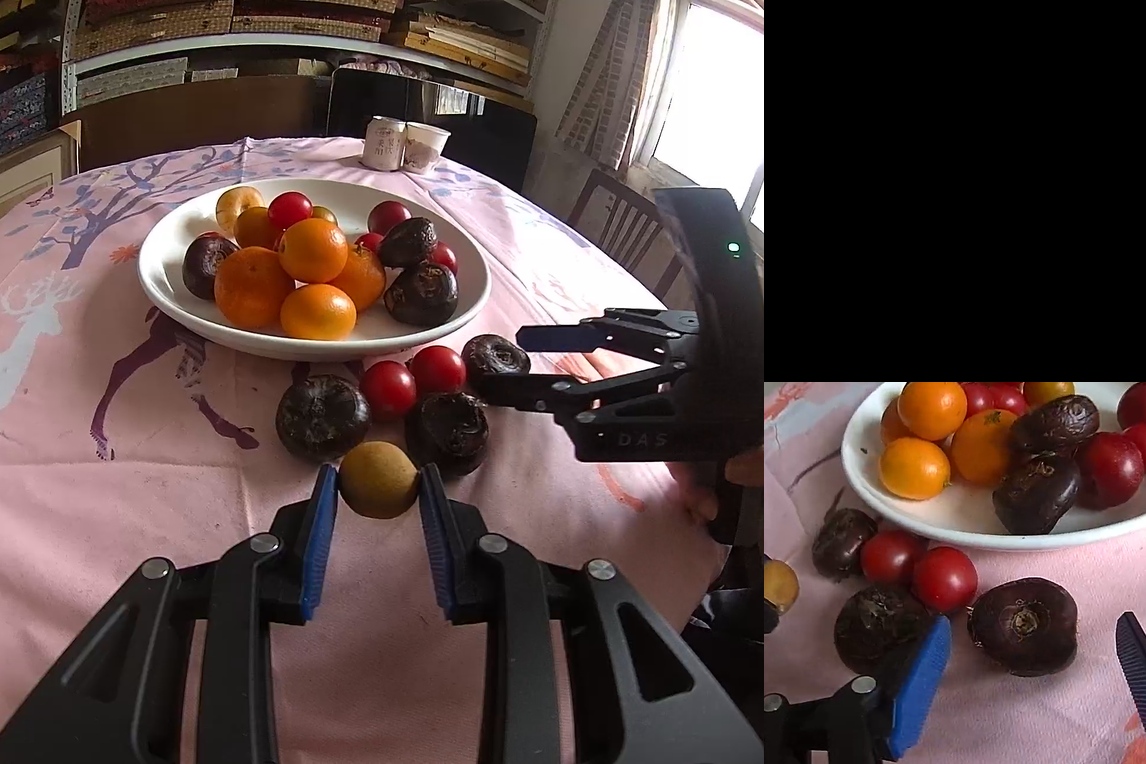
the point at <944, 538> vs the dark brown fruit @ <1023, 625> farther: The point at <944, 538>
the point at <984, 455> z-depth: 168 mm
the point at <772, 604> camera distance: 136 mm
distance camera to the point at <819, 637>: 166 mm
